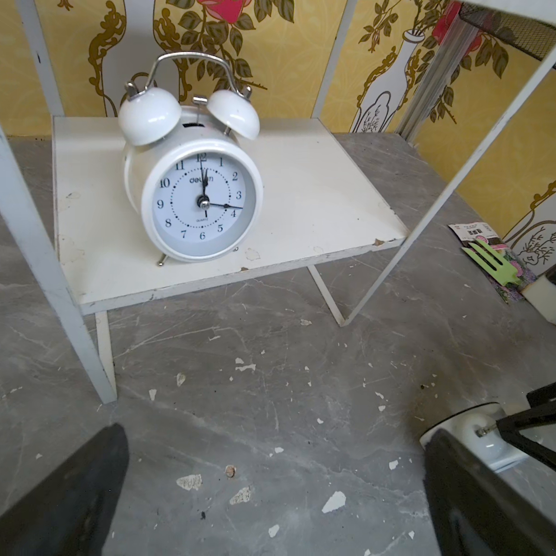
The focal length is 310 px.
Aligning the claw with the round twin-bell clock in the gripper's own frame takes 4.4 centimetres left and 4.9 centimetres up.
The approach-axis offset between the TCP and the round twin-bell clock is 12.2 centimetres.
